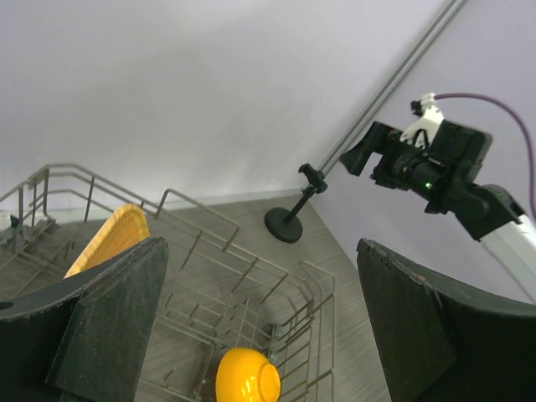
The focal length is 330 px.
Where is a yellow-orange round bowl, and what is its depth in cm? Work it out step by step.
Location: (246, 377)
Opposite edges: (217, 374), (278, 374)
Size in the image = 278 − 217 = 61 px
Real size ≈ 9.1 cm
Depth = focal length × real size / size in the image = 330 × 9.1 / 61 = 49.2 cm
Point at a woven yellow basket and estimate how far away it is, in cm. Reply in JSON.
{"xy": [126, 229], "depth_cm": 46.3}
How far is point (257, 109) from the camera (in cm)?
69.7
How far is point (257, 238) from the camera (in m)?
0.82
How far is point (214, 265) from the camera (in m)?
0.71
